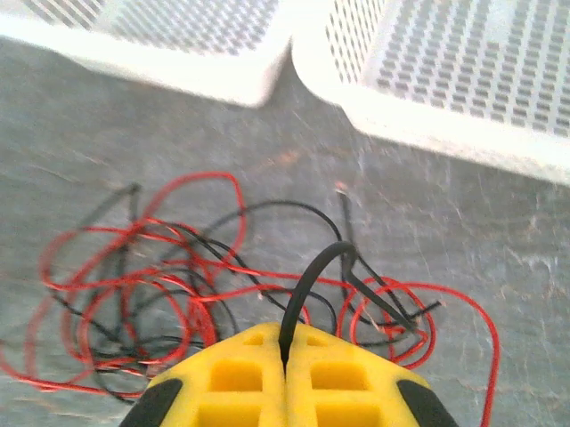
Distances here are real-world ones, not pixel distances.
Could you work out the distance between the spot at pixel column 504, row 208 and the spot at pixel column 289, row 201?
167 millimeters
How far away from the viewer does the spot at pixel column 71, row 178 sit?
317 millimeters
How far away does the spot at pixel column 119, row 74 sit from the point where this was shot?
323 millimeters
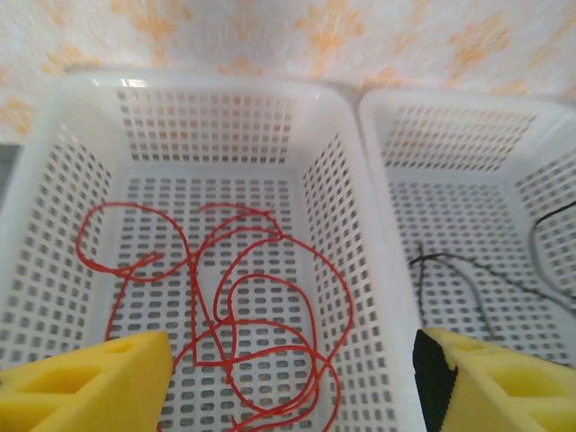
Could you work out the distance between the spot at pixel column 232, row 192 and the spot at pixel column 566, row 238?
362 millimeters
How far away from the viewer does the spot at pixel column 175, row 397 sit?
283 millimeters
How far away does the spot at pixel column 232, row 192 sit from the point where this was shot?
383 millimeters
